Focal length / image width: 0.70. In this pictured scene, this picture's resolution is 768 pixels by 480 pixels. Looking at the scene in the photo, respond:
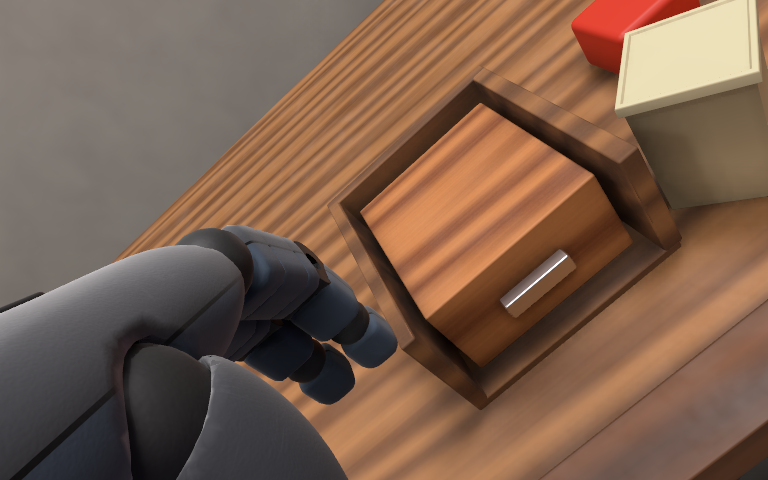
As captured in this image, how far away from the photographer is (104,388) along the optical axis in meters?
0.060

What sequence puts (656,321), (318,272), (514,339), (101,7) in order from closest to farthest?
(318,272)
(656,321)
(514,339)
(101,7)

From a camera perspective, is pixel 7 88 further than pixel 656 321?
Yes

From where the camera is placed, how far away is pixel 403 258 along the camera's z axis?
44.7cm

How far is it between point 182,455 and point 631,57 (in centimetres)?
40.6

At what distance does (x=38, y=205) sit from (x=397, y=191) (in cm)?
215.8

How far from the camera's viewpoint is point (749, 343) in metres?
0.305

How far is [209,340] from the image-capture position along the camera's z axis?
87 mm

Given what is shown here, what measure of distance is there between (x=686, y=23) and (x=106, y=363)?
1.378 ft

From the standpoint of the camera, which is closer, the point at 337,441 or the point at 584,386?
the point at 584,386

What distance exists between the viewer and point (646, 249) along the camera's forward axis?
0.415m

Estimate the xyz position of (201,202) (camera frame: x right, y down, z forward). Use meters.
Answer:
(-0.370, -0.076, 1.099)

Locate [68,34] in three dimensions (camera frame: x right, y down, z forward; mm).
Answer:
(-1109, -722, 1903)

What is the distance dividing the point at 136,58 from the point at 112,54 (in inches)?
3.14

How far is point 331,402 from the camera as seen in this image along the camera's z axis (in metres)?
0.179

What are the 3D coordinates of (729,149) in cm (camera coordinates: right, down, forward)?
(23.2, -6.1, 36.4)

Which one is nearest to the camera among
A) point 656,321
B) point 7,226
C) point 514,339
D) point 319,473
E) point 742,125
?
point 319,473

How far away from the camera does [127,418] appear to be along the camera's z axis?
63mm

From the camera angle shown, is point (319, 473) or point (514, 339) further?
point (514, 339)

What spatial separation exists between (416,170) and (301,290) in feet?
1.250

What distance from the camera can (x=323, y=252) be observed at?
0.709 m

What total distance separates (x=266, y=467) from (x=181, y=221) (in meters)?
1.113

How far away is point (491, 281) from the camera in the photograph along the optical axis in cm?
39.4
